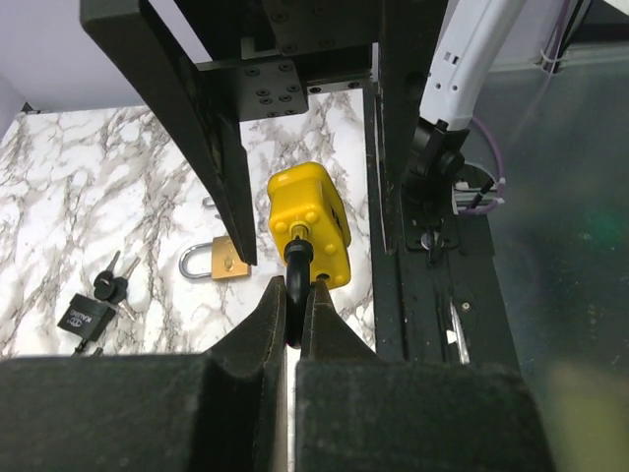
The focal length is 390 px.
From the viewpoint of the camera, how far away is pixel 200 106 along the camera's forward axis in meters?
0.151

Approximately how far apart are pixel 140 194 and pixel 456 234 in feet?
1.628

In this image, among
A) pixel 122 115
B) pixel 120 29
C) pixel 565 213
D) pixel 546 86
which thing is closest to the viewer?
pixel 120 29

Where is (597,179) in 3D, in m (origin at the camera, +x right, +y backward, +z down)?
(0.404, -0.543, -0.081)

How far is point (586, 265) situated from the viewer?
0.479 metres

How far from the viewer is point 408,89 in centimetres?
14.2

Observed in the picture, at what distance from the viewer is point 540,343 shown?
43.7 cm

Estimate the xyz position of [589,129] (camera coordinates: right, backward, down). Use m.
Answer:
(0.428, -0.592, -0.166)

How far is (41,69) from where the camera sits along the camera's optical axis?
2.476 feet

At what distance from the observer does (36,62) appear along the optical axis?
742 mm

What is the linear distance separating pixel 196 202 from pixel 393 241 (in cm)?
48.8

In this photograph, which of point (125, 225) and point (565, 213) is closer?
point (565, 213)

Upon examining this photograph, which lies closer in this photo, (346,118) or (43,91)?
(346,118)

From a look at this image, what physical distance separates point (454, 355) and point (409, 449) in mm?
460

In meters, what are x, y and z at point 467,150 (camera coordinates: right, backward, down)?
(0.239, -0.602, -0.134)

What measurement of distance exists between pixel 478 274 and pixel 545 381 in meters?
0.139

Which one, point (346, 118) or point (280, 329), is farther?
point (346, 118)

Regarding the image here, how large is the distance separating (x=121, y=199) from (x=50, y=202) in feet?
0.428

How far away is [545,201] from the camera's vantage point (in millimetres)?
534

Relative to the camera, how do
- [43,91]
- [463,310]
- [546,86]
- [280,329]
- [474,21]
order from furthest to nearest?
[43,91], [546,86], [463,310], [474,21], [280,329]

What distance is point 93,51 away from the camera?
2.337ft

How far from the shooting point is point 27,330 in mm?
526

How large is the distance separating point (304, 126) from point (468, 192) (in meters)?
0.296
